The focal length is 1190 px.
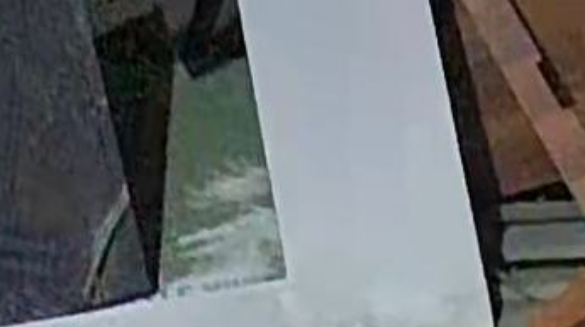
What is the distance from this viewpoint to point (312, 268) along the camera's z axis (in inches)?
48.72

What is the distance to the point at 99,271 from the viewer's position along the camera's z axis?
1.18 metres

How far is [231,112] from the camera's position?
1.23m

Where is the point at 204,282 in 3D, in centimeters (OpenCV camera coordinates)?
(-8.9, 12.0, 120.3)

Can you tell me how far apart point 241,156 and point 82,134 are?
0.17 meters

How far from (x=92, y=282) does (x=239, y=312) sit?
0.489 ft

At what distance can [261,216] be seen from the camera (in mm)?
1250

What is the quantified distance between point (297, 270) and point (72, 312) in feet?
0.77

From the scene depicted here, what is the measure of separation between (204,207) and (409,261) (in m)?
0.22

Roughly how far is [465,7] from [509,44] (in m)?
0.06

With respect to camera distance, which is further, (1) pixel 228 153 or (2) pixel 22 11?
(1) pixel 228 153

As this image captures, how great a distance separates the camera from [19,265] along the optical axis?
1166 mm

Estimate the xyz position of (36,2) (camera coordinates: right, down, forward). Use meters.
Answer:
(-0.240, -0.151, 1.114)

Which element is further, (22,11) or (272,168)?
(272,168)

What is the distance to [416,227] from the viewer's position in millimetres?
1247

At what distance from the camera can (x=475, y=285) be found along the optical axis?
4.116ft

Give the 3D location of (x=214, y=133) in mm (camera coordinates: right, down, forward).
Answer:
(-80, -31, 1229)

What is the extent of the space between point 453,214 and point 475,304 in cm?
9.8

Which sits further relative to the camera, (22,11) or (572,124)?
(572,124)

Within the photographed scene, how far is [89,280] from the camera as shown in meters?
1.18

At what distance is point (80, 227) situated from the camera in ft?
3.85
